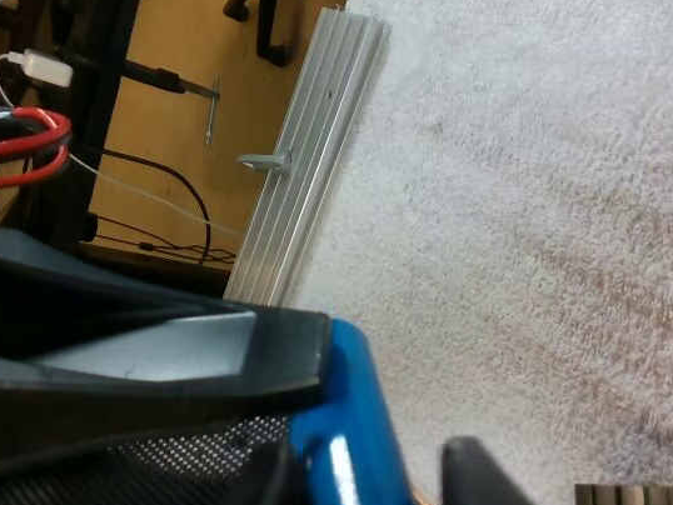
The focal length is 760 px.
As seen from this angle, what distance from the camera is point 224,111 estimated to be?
2.393 m

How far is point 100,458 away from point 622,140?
0.309 m

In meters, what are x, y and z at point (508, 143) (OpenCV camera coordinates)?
(0.097, -0.062, 0.433)

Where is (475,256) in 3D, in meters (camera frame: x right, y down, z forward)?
(0.080, 0.003, 0.437)

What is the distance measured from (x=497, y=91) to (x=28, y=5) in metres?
1.134

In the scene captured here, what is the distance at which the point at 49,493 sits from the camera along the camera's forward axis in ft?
0.445

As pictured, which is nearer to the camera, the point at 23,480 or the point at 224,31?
the point at 23,480

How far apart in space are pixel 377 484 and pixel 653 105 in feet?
0.995

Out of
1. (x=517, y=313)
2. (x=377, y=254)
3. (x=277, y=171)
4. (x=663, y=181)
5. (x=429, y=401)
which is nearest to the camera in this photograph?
(x=663, y=181)

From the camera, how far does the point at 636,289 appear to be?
348mm

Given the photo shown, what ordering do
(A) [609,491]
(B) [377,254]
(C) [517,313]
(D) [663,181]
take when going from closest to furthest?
(A) [609,491]
(D) [663,181]
(C) [517,313]
(B) [377,254]

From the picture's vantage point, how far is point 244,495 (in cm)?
9.3

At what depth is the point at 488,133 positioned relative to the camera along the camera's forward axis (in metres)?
0.449

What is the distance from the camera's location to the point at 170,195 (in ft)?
8.250

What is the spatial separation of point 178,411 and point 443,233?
356 mm

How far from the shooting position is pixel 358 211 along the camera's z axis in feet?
1.779

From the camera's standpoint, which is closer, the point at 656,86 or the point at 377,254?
the point at 656,86

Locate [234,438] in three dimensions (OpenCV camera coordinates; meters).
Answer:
(-0.019, 0.034, 0.139)

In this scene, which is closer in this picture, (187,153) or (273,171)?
(273,171)

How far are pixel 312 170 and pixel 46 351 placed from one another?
450 mm

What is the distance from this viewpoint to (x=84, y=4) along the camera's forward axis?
40.52 inches

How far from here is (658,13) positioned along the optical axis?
0.369 metres

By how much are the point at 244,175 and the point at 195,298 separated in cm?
207.1
